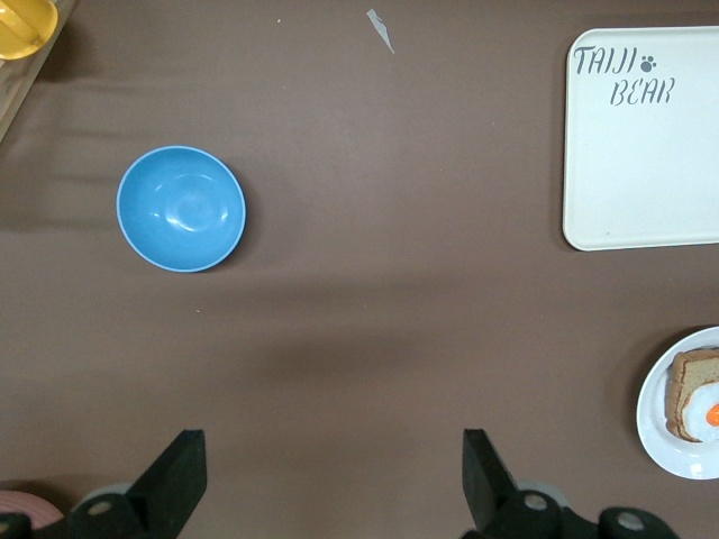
Any idea how far point <585, 228> is from point <297, 107>?
Options: 38.8 centimeters | 78.1 centimeters
38.8 centimeters
At what distance from the camera does point <297, 107> appear?
Options: 50.2 centimeters | 108.8 centimeters | 235.6 centimeters
50.2 centimeters
Distance from camera to point <3, 368>: does it exceed 30 centimeters?
Options: Yes | No
Yes
Distance from camera to point <549, 270>: does it exceed 80 centimeters?
Options: No | Yes
No
Point <242, 313> — depth?
Options: 53.9 centimeters | 106.1 centimeters
53.9 centimeters
camera to point <11, 356> distance pls
Options: 29.9 centimeters | 52.6 centimeters
52.6 centimeters
